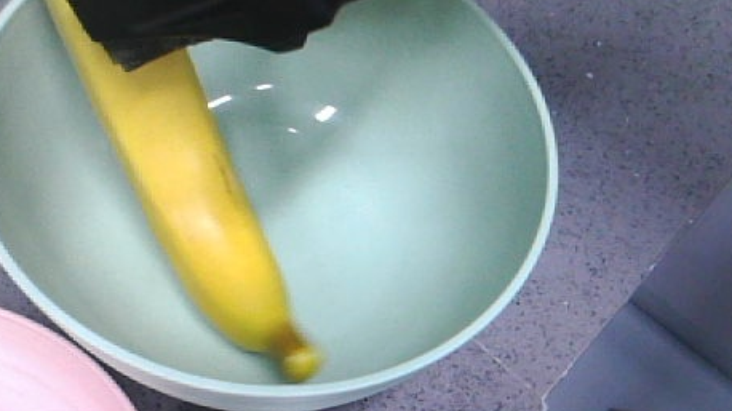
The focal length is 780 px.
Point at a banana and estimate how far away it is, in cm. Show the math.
Pixel: (157, 117)
Edge pixels: (136, 193), (226, 150)
Apparent size = sqrt((226 - 136)^2 + (193 - 150)^2) = 100 px
True size ≈ 3.5 cm
Distance = focal length * true size / apparent size = 780 * 3.5 / 100 = 27.3 cm
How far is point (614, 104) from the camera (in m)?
0.411
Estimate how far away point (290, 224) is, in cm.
34.0
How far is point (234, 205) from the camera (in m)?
0.285
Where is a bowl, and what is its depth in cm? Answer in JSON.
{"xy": [390, 141], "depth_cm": 34.2}
